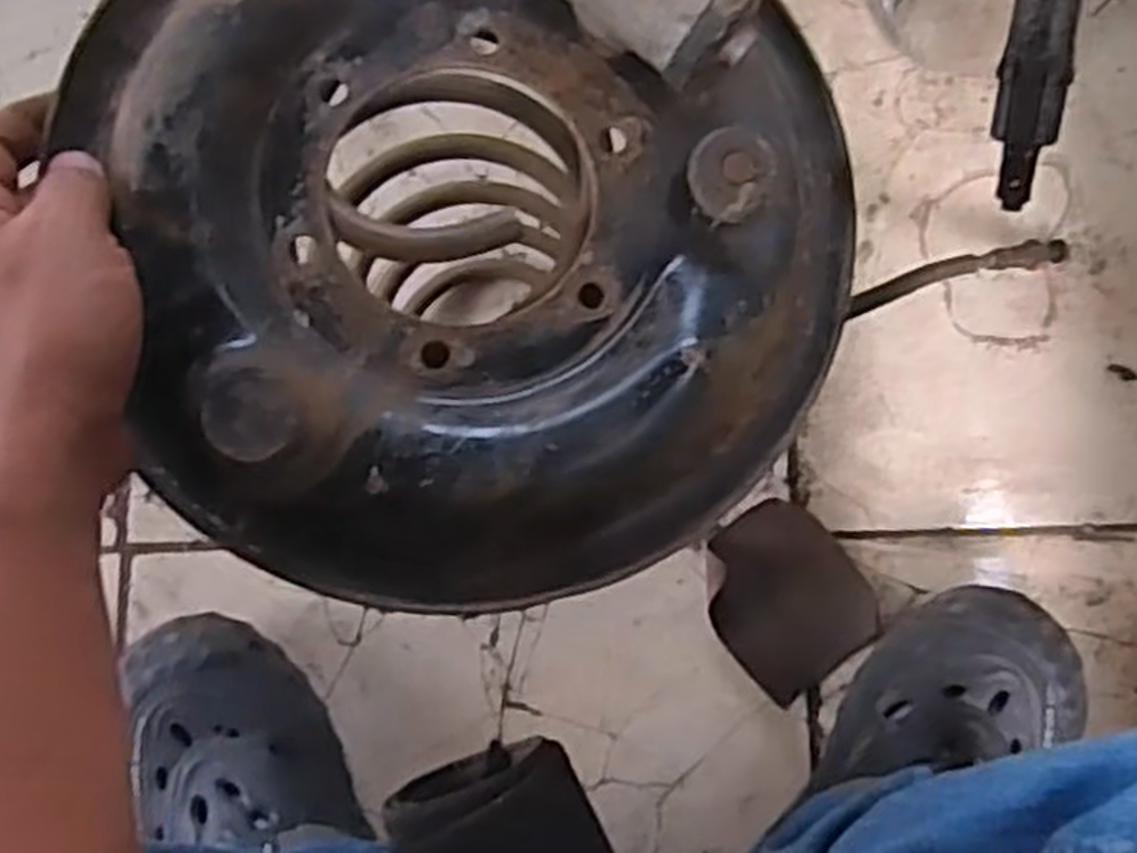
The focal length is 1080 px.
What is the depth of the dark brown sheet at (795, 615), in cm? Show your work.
Edges: (725, 527), (840, 667)
Physical span ≈ 10.7 cm
Apparent span = √((840 − 725)² + (667 − 527)²) = 181 px
Distance = focal length × physical span ÷ apparent span = 1080 × 10.7 ÷ 181 = 63.8 cm
